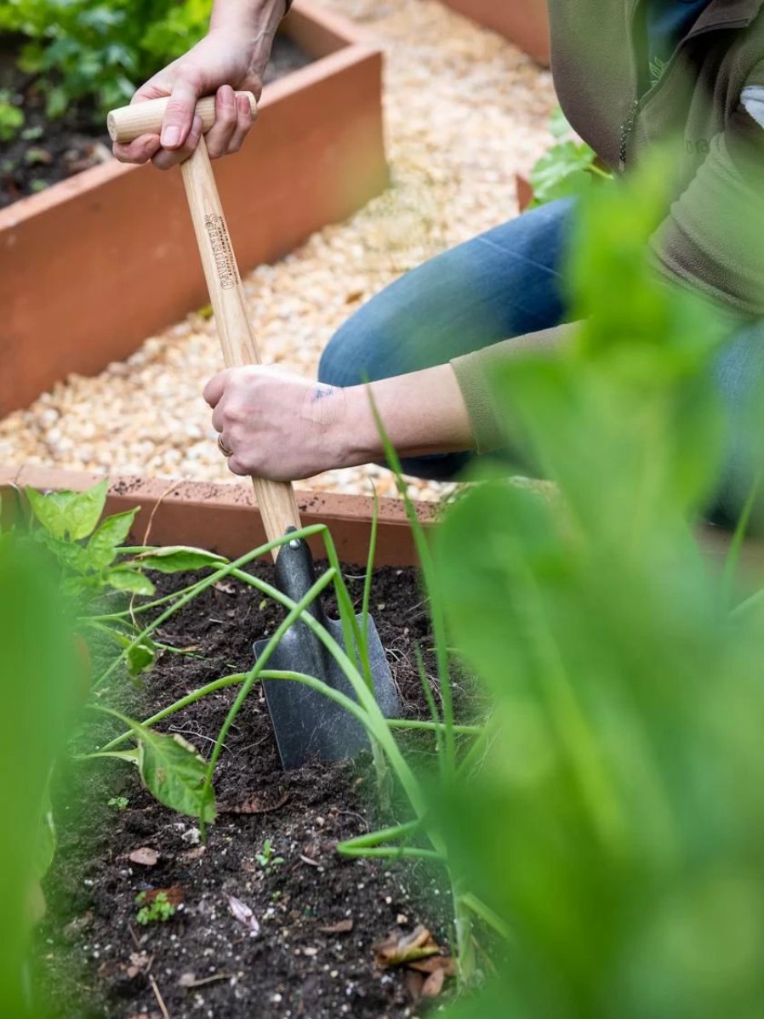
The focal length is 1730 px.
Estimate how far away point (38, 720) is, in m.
0.745
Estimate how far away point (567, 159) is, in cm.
189.7
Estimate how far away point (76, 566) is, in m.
1.285
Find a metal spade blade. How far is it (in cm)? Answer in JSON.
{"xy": [310, 658], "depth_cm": 134.7}
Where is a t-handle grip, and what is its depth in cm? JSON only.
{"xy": [155, 114], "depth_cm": 146.7}
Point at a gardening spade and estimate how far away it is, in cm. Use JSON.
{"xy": [275, 500], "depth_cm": 139.7}
